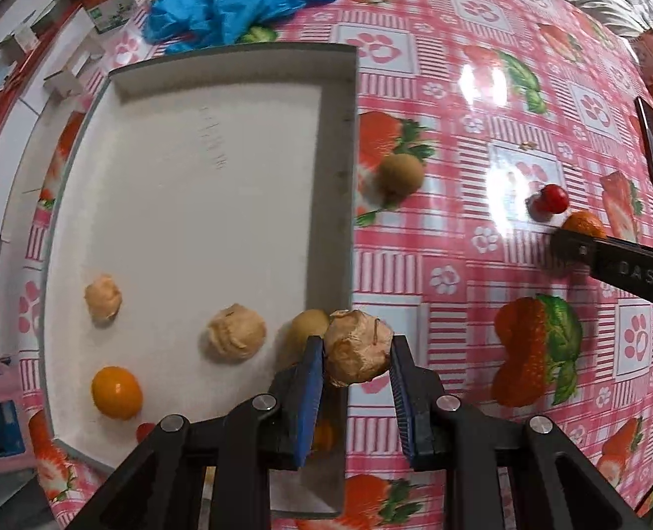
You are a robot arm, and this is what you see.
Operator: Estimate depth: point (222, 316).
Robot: 6.0 in, roughly.
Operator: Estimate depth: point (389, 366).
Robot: 4.3 in, roughly.
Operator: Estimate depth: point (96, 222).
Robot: 7.3 in, roughly.
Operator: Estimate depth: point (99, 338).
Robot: 6.7 in, roughly.
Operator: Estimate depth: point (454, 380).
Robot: 6.6 in, roughly.
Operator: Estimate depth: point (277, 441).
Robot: 2.7 in, roughly.
